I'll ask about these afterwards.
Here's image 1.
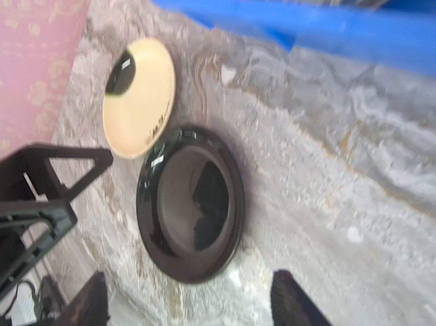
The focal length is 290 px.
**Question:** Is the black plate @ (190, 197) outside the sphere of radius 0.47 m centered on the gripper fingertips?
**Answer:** no

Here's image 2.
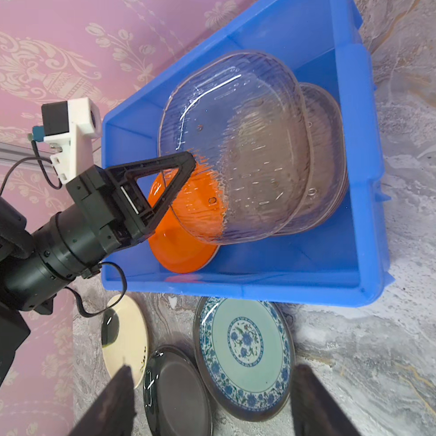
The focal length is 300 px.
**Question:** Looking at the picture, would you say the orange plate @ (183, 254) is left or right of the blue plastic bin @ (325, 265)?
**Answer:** left

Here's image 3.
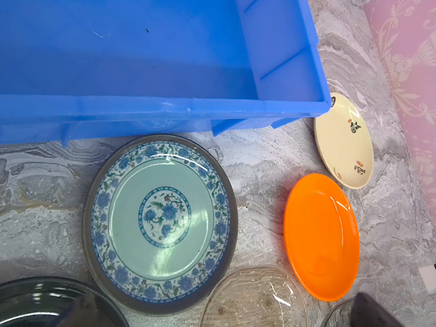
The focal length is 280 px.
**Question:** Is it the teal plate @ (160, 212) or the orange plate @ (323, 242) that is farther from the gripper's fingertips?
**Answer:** orange plate

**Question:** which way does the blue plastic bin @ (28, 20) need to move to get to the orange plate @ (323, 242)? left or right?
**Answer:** right

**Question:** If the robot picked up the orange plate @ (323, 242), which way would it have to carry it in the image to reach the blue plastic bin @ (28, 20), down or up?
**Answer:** up

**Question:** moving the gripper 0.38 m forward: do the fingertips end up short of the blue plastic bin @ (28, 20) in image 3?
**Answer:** no

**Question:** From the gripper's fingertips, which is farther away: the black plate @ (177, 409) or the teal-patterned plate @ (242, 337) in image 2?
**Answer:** black plate

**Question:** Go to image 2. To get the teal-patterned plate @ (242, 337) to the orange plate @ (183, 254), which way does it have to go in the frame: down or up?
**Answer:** up

